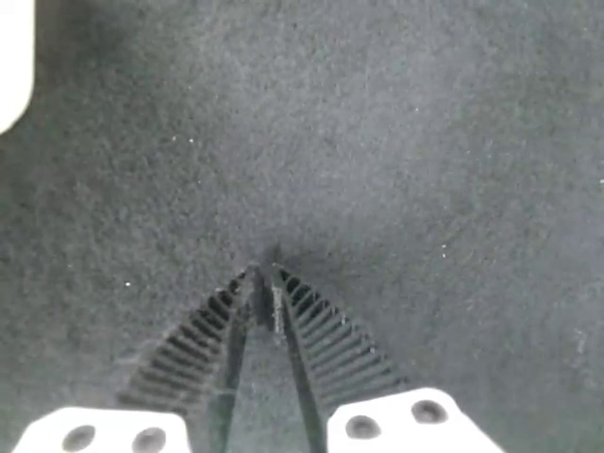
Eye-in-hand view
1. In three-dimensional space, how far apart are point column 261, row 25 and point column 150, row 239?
67 mm
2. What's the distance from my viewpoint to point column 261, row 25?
118 mm
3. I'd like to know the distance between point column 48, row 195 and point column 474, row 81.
124 mm
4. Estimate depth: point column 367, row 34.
121 mm
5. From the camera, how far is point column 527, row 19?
124 mm
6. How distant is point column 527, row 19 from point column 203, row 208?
108 mm
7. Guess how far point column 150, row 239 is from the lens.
121 mm
